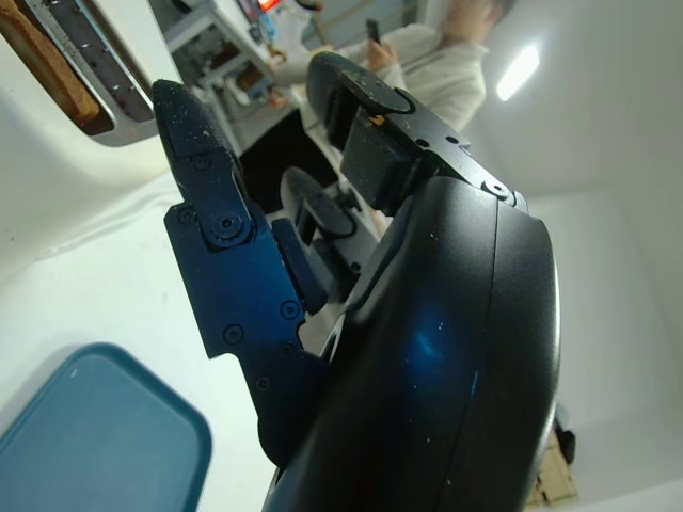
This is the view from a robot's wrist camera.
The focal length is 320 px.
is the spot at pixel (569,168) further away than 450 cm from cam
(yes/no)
no

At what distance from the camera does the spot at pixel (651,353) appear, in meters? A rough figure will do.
about 2.62 m

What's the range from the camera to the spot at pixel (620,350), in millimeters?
about 2683 mm

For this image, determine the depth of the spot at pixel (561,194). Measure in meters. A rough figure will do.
about 3.15 m

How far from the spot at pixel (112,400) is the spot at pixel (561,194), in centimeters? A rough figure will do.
about 386 cm

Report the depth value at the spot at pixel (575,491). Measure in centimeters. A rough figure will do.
about 229 cm

